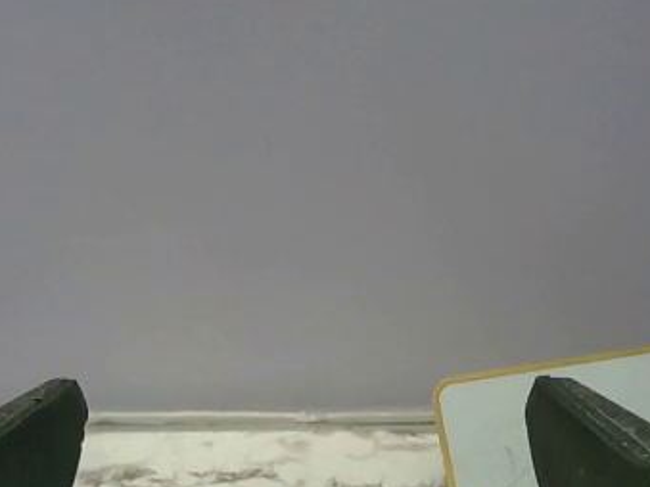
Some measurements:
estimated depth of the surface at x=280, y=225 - 0.794m
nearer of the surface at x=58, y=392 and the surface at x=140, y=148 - the surface at x=58, y=392
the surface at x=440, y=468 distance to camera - 0.760m
